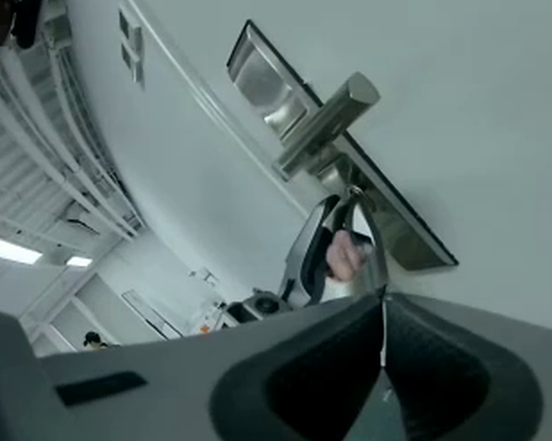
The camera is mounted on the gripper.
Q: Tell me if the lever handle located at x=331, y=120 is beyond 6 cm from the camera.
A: Yes.
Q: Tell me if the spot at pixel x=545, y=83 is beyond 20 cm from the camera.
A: No.
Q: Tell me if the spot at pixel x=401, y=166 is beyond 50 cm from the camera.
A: No.
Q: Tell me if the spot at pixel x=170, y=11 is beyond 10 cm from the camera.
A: Yes.
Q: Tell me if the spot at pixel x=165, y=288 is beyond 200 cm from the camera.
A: Yes.
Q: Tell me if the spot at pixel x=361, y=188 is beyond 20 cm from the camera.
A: Yes.
